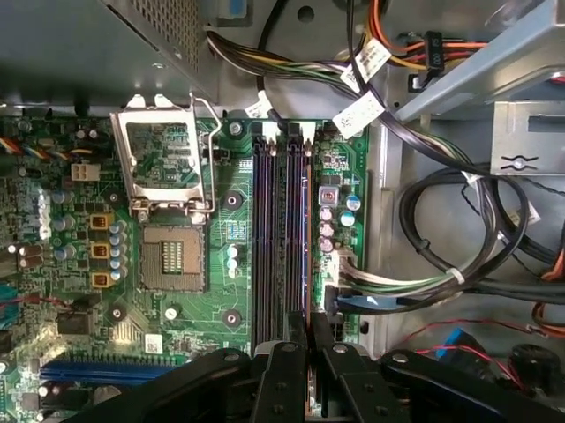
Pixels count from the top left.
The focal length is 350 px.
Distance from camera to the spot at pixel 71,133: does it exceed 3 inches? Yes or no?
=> Yes
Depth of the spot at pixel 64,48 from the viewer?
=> Along the camera's viewing axis, the spot at pixel 64,48 is 4.9 inches out.
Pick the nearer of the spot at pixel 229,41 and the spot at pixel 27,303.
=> Measured from the camera, the closer of the spot at pixel 229,41 and the spot at pixel 27,303 is the spot at pixel 229,41.
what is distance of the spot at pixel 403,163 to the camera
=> The spot at pixel 403,163 sits 8.6 inches from the camera.
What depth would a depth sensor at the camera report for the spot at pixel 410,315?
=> The distance between the lens and the spot at pixel 410,315 is 9.0 inches.
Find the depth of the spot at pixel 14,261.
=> The spot at pixel 14,261 appears at a camera distance of 8.8 inches.
